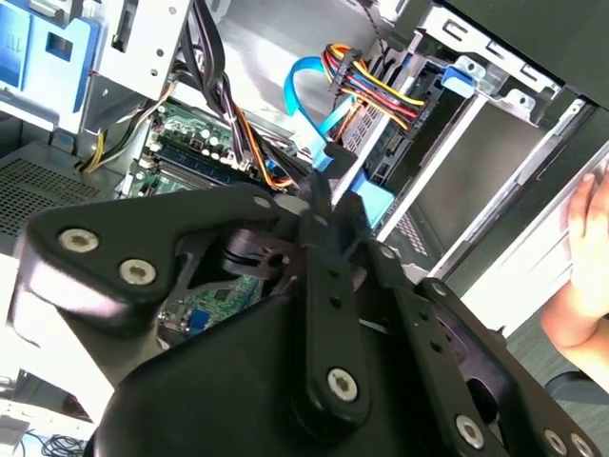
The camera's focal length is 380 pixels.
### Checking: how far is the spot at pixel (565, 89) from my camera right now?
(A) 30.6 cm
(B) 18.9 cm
(B)

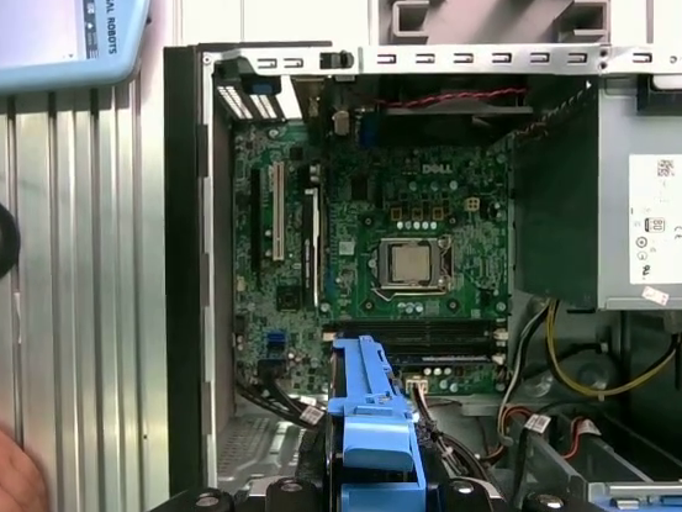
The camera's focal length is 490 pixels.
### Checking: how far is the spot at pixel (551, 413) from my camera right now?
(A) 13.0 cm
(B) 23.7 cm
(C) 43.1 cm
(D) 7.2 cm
(C)

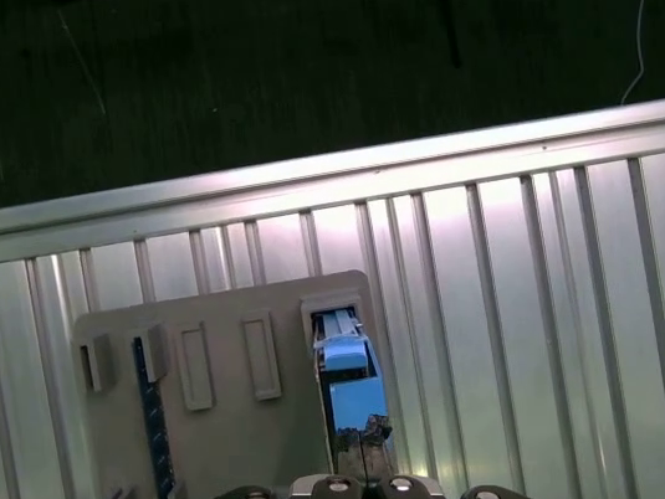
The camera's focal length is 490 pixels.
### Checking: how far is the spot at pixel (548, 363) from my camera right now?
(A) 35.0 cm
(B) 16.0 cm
(A)

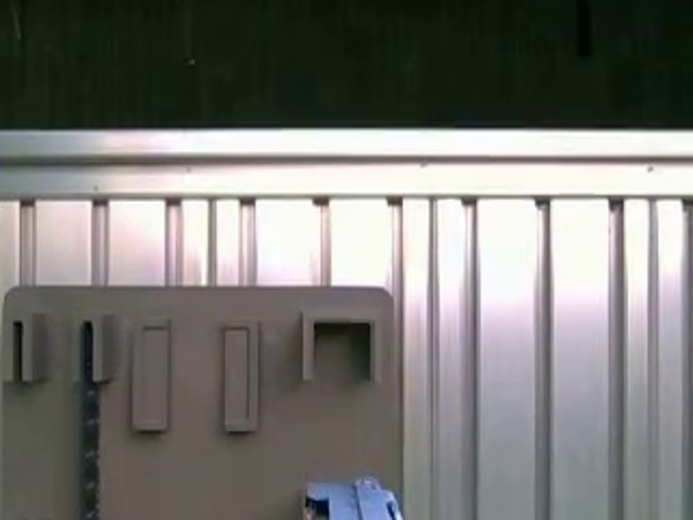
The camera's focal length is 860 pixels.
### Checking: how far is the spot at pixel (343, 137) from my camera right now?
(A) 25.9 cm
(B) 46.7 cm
(B)

